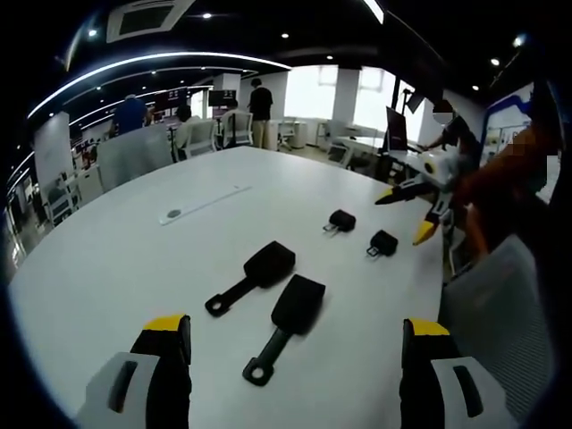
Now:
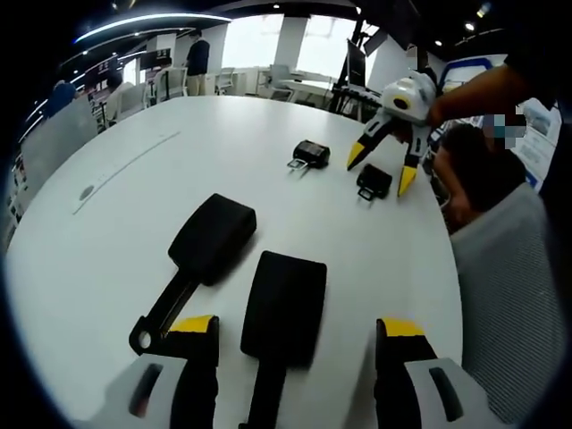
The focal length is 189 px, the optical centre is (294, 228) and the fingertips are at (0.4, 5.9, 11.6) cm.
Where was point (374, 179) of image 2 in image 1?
[382, 241]
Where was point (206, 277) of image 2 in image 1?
[262, 283]
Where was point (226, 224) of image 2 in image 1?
[278, 258]
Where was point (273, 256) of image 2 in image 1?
[299, 277]
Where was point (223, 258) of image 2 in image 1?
[274, 275]
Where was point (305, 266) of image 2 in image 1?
[314, 284]
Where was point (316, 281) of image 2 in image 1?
[318, 292]
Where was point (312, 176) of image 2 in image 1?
[339, 237]
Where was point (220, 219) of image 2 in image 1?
[275, 254]
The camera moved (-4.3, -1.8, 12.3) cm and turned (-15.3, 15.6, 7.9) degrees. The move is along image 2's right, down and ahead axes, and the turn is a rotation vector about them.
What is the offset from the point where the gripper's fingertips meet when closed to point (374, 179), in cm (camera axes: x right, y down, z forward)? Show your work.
Same point in image 1: (382, 241)
Lens distortion: small
Corrected for the turn = (382, 241) rotated by (15.3, -15.6, -7.9) degrees = (324, 183)
Disparity in x = 324 - 374 = -50 px
Pixels from centre = 324 - 294 = 30 px
Depth = (focal length * move right - pixels from centre * move ahead) / disparity = (189 * (-4.3) - 30 * 12.3) / (-50) = (-812.7 - 369) / (-50) = -1181.7 / (-50) = 23.6 cm
Right of the camera ≈ 11.0 cm
Down from the camera ≈ -6.8 cm
Offset = (right, down, depth) - fingertips = (11.0, -6.8, 23.6) - (0.4, 5.9, 11.6) = (10.6, -12.7, 12.0) cm
Is that point where the fingertips would close? no
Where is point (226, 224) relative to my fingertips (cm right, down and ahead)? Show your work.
Same point in image 1: (278, 258)
Lens distortion: small
Corrected for the turn = (278, 258) rotated by (15.3, -15.6, -7.9) degrees = (225, 213)
Disparity in y = 213 - 224 = -11 px
Pixels from centre = 213 - 228 = -15 px
Depth = (focal length * move down - pixels from centre * move ahead) / disparity = (189 * (-1.8) - (-15) * 12.3) / (-11) = (-340.2 - (-184.5)) / (-11) = -155.7 / (-11) = 14.2 cm
Right of the camera ≈ -5.4 cm
Down from the camera ≈ -0.3 cm
Offset = (right, down, depth) - fingertips = (-5.4, -0.3, 14.2) - (0.4, 5.9, 11.6) = (-5.8, -6.2, 2.6) cm
Is that point where the fingertips would close? no
